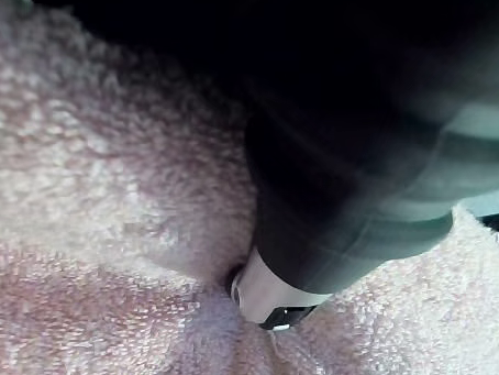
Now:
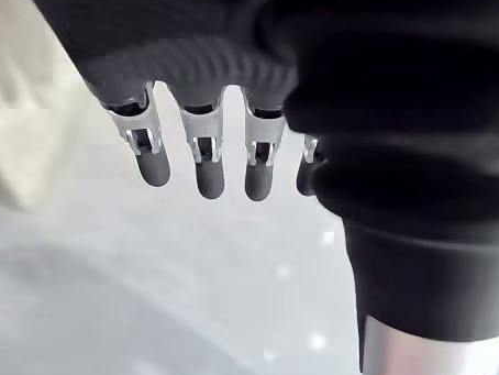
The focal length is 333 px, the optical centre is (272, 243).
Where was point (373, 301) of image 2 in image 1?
on the gripper
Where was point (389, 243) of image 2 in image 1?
on the gripper
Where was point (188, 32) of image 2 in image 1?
on the gripper
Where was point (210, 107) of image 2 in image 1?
moved
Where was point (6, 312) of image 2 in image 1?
out of view
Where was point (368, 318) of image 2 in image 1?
on the gripper
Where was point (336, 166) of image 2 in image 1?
on the gripper
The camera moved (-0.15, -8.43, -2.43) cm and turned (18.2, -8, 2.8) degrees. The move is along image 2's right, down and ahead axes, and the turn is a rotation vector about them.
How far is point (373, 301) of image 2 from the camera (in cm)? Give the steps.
In image 1: it moves with the camera, so can't triangulate
Depth ≈ 7.0 cm
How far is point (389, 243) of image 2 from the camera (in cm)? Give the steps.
In image 1: it moves with the camera, so can't triangulate
Depth ≈ 6.0 cm
